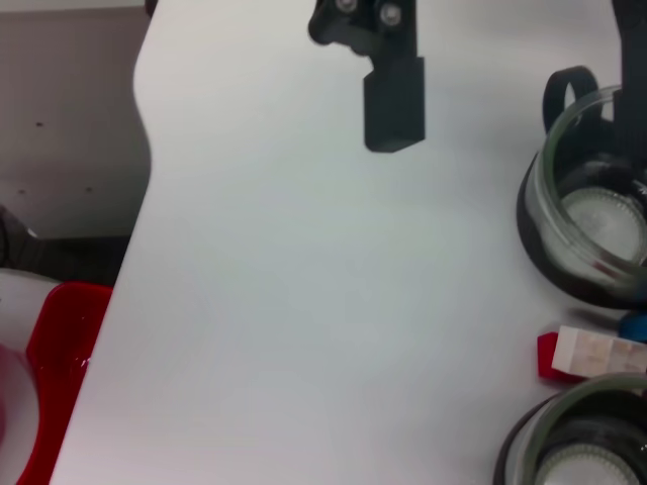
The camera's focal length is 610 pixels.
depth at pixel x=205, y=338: 24.3cm.
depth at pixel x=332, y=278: 25.1cm.
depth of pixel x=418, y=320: 24.3cm.
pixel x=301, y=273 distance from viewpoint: 25.2cm.
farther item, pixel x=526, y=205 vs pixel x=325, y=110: Pixel x=325, y=110.
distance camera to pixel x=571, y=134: 23.1cm.
